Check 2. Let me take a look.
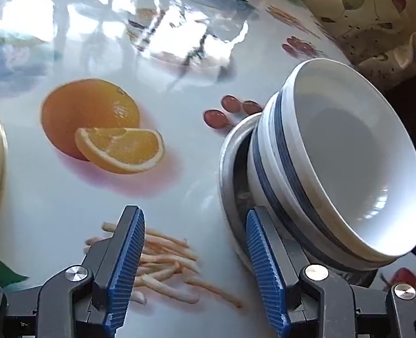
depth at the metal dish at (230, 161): 0.16 metres
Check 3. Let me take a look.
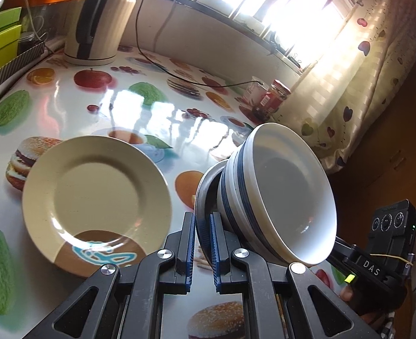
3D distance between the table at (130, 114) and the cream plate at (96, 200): 0.17 metres
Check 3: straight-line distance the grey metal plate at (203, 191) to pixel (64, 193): 0.13 metres
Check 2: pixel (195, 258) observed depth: 0.17 metres
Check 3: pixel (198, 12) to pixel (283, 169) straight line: 0.59 metres
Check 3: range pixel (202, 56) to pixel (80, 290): 0.69 metres
